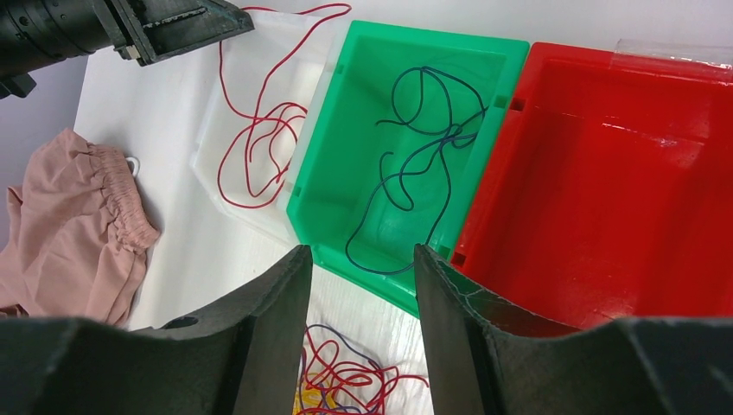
**Relative to the gripper, is the green plastic bin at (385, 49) on the left? Answer yes or no.**
no

**How far is the green plastic bin from me, looking through this camera? In inches, please. No need to be exact. Tell me briefly.**
Roughly 10 in from the viewpoint.

